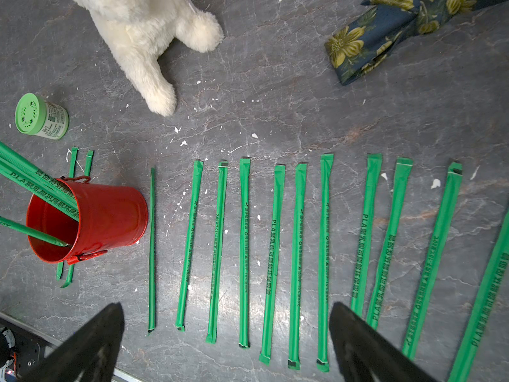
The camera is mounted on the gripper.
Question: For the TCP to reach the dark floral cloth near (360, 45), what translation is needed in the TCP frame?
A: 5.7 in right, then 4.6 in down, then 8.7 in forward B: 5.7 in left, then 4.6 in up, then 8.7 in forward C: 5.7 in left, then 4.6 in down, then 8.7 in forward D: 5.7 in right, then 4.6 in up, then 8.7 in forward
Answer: D: 5.7 in right, then 4.6 in up, then 8.7 in forward

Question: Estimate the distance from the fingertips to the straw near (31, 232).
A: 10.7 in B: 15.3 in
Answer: A: 10.7 in

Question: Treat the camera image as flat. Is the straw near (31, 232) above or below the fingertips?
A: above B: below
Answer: A: above

